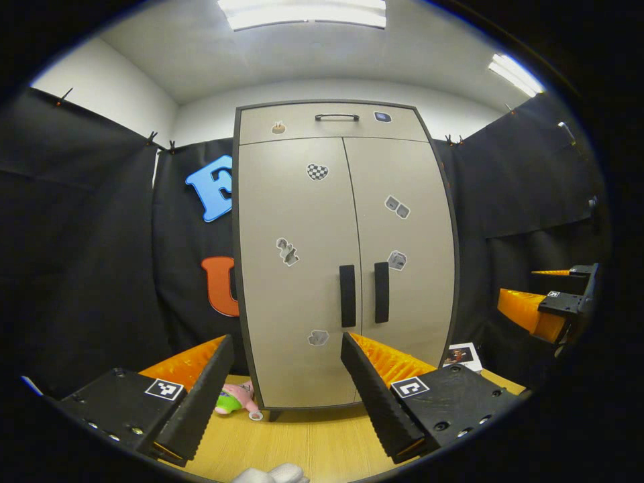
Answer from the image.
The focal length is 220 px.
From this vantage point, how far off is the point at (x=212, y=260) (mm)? 820 mm
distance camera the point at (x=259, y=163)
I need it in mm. 421 mm
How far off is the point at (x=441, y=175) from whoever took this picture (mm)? 467 mm
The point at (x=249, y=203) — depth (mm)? 408 mm
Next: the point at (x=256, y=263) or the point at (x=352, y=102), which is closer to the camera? The point at (x=256, y=263)
